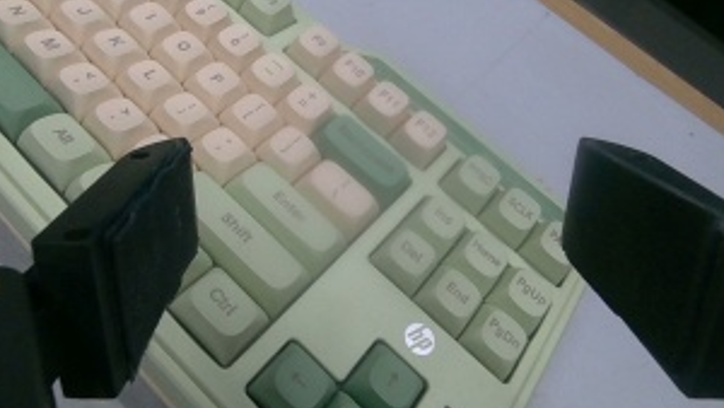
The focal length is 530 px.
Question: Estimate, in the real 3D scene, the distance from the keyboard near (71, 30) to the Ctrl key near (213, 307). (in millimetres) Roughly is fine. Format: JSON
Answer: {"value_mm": 115}

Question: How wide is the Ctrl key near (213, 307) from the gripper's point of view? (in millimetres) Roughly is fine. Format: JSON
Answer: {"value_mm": 22}

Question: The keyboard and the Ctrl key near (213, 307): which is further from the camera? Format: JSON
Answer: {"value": "keyboard"}

